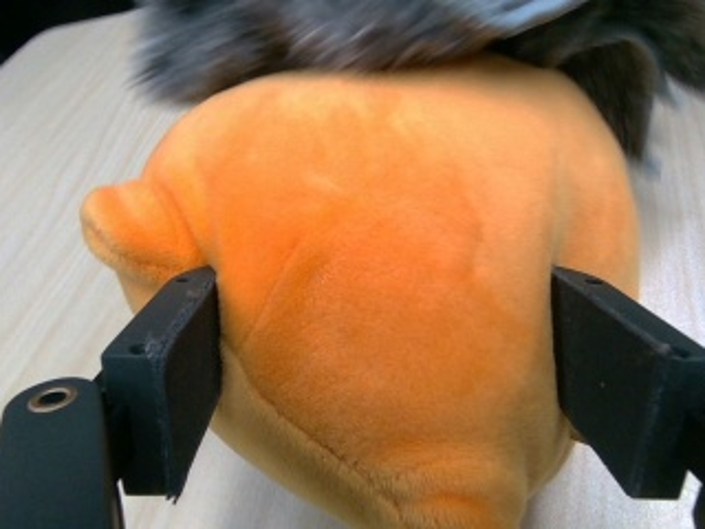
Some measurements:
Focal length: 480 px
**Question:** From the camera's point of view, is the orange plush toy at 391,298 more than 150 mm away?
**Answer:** no

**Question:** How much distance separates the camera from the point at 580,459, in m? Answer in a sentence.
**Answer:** The z-distance from the camera to the point at 580,459 is 0.139 m.

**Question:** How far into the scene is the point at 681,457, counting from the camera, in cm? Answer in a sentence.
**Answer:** The point at 681,457 is at a depth of 6.7 cm.

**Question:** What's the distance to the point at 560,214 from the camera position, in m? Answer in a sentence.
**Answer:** The camera is separated from the point at 560,214 by 0.093 m.

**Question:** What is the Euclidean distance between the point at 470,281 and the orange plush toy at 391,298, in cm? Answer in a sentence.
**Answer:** The estimated distance from the orange plush toy at 391,298 to the point at 470,281 is 1.3 cm.

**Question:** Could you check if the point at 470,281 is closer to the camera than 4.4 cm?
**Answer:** no

